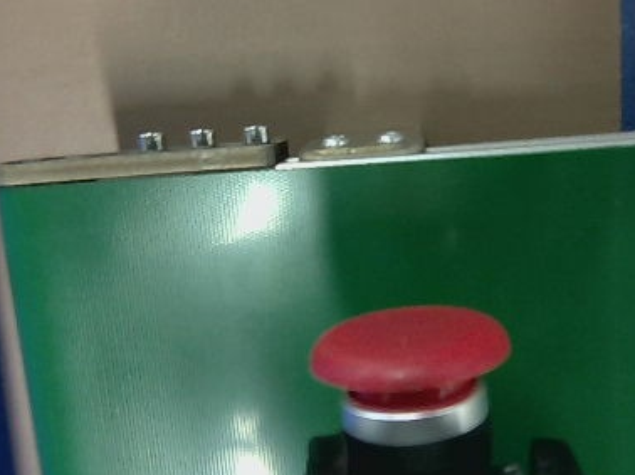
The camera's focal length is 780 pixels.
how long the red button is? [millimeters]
around 41 millimetres
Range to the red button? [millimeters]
around 157 millimetres
